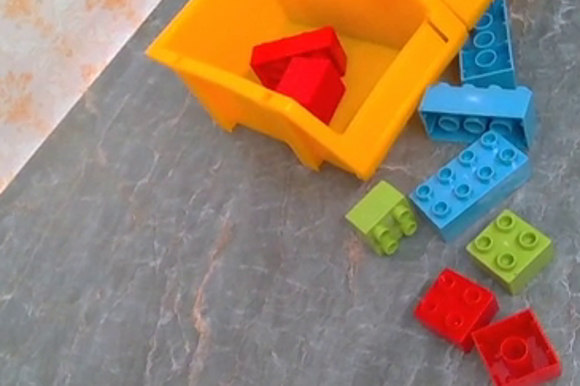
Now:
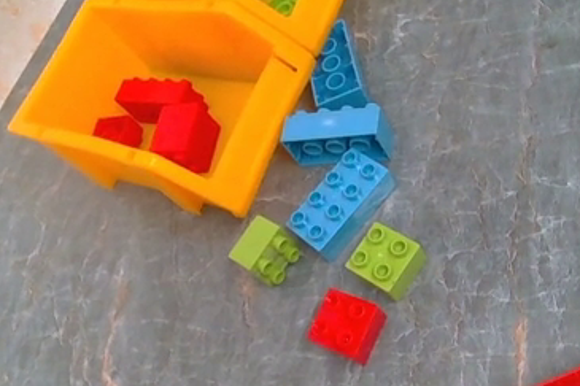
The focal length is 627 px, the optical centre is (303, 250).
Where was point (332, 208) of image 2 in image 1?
[462, 187]
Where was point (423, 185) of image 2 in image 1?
[561, 181]
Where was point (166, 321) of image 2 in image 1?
[265, 270]
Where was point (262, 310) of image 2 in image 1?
[367, 278]
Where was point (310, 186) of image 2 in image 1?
[439, 162]
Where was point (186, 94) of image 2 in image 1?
[332, 45]
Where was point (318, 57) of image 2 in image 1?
[471, 31]
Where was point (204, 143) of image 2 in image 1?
[334, 100]
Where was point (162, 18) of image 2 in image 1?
out of view
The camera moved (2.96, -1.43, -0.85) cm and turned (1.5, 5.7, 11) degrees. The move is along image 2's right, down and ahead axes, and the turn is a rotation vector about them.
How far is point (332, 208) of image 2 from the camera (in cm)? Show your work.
In image 1: (462, 187)
Lens distortion: small
With the camera's turn undone = (462, 187) rotated by (-1.5, -5.7, -11) degrees = (384, 182)
Shift in x = 384 - 332 = 52 px
Pixels from centre = 384 - 303 = 81 px
Depth = (focal length · move right - pixels from centre · move ahead) / shift = (627 · 2.96 - 81 · (-0.85)) / 52 = (1855.92 - (-68.85)) / 52 = 1924.77 / 52 = 37.0 cm
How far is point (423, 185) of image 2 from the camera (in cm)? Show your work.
In image 1: (561, 181)
Lens distortion: small
With the camera's turn undone = (561, 181) rotated by (-1.5, -5.7, -11) degrees = (475, 159)
Shift in x = 475 - 423 = 52 px
Pixels from centre = 475 - 303 = 172 px
Depth = (focal length · move right - pixels from centre · move ahead) / shift = (627 · 2.96 - 172 · (-0.85)) / 52 = (1855.92 - (-146.2)) / 52 = 2002.12 / 52 = 38.5 cm
